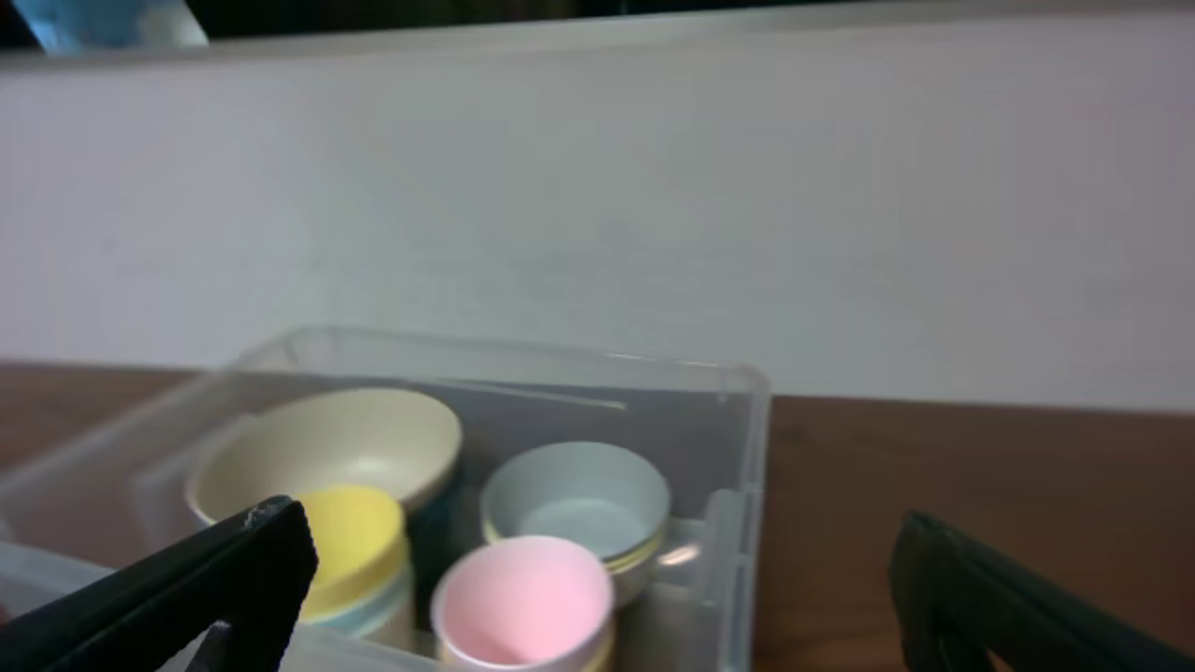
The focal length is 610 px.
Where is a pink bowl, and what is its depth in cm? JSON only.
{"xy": [525, 596], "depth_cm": 27.4}
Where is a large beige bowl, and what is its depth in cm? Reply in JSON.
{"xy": [366, 437], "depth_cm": 46.2}
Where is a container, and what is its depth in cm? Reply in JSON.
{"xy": [94, 504], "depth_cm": 34.2}
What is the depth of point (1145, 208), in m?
0.503
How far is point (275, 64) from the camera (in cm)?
60.8
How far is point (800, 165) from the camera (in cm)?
53.8
